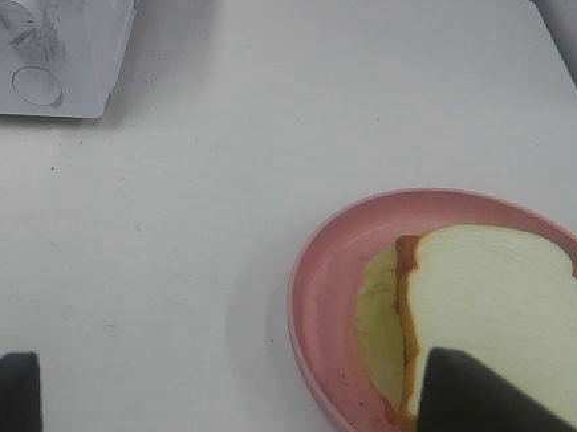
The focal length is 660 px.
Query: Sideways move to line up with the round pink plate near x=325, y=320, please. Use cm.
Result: 6.2 centimeters right.
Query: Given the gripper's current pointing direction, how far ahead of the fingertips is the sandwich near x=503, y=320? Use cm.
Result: Around 20.7 centimeters to go.
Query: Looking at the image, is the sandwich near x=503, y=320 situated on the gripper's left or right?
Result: Right, I think.
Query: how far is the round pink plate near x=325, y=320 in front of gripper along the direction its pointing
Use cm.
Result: The round pink plate near x=325, y=320 is 25.0 centimeters ahead.
